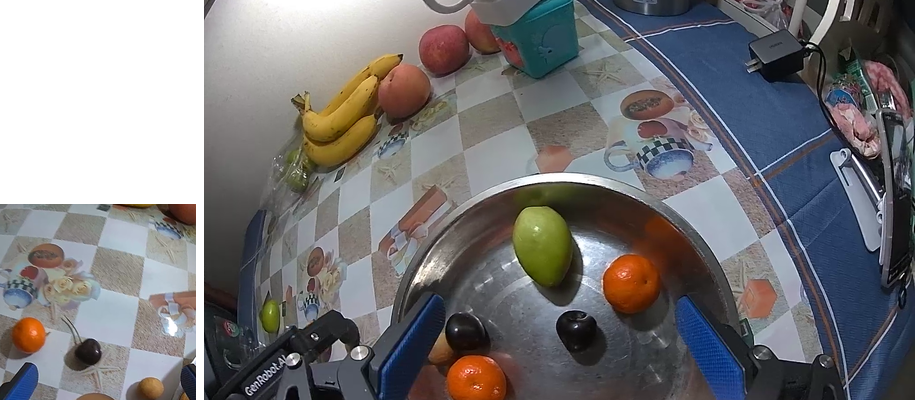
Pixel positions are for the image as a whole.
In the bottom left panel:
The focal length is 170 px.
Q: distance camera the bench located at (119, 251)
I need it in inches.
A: 9.0 inches
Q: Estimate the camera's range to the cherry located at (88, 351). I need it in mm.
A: 162 millimeters
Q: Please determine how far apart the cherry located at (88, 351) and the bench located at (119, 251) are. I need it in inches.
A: 5.6 inches
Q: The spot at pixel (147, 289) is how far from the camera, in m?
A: 0.210 meters
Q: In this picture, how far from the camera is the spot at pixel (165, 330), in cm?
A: 19.1 centimeters
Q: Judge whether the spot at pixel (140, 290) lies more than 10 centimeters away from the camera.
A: yes
